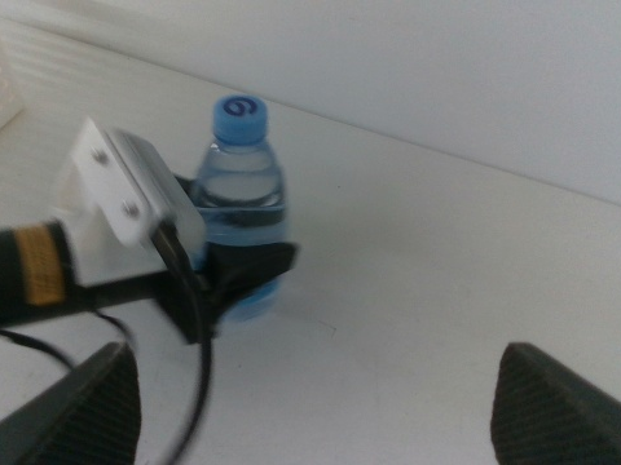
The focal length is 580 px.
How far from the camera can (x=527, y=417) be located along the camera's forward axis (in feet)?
0.347

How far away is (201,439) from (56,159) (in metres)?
0.309

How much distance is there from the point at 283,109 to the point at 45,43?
0.299 m

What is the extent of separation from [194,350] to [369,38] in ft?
0.998

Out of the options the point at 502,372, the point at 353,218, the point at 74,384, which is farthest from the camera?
the point at 353,218

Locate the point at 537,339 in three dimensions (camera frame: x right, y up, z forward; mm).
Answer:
(168, -79, 443)

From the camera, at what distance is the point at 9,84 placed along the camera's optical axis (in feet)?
1.843

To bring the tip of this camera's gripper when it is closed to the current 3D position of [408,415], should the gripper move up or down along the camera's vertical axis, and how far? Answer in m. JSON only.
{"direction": "down", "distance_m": 0.094}

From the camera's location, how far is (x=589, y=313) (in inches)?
18.04

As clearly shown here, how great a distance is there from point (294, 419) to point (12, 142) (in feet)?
1.269

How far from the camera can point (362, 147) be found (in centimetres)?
57.5

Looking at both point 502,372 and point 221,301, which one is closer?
point 502,372

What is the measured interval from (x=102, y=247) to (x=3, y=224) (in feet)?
0.817

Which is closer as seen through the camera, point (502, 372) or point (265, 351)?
point (502, 372)

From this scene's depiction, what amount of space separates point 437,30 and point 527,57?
73mm

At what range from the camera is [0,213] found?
0.503 metres

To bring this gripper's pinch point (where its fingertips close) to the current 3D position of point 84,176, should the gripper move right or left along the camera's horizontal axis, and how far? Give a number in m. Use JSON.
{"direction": "left", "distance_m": 0.116}

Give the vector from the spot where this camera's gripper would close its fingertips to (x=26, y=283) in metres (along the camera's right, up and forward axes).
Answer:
(-0.143, 0.006, 0.169)

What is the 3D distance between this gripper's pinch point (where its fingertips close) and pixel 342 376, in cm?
31.2

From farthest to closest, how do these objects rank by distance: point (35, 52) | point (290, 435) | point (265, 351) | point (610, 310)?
point (35, 52), point (610, 310), point (265, 351), point (290, 435)

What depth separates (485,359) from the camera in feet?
1.417

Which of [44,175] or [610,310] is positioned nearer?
[610,310]

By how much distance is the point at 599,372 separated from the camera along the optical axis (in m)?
0.427

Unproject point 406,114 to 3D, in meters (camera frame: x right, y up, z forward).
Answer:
(0.092, 0.113, 0.563)

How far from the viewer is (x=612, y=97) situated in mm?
460

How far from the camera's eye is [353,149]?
573 mm

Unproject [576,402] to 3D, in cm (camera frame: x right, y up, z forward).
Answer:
(4.1, -2.6, 9.3)
